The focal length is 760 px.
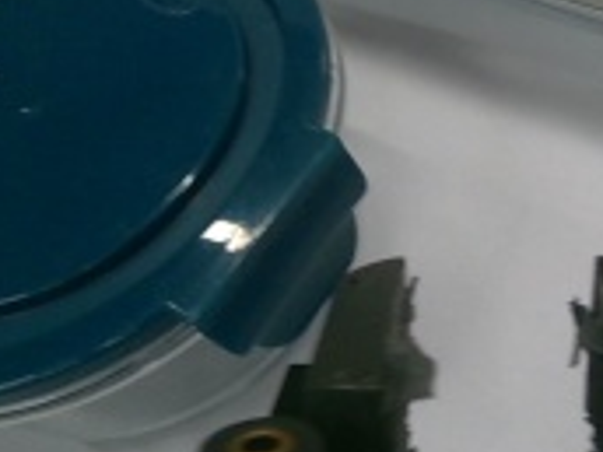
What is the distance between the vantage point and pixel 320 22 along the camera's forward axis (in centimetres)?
19.4

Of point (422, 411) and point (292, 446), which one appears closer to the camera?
point (292, 446)

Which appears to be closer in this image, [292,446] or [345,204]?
[292,446]

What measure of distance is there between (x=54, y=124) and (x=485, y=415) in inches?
5.16

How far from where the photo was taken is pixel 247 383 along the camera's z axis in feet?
0.73

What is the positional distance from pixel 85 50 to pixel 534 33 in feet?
0.48

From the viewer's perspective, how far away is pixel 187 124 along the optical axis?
0.19 m

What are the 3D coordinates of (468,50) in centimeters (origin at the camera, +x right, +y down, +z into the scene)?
(5.9, -6.2, 26.9)

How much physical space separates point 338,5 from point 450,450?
183 mm

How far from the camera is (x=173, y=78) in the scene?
197 millimetres

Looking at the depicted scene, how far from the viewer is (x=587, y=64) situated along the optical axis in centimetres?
24.8

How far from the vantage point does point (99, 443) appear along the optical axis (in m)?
0.23

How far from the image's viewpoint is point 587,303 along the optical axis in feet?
0.66

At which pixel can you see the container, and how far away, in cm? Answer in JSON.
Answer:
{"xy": [47, 176], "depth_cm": 19.2}

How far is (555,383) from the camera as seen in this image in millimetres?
193

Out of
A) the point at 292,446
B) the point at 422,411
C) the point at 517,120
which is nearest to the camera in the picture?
the point at 292,446

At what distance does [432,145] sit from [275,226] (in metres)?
0.10

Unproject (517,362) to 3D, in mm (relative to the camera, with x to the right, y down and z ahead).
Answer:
(59, 37, 200)
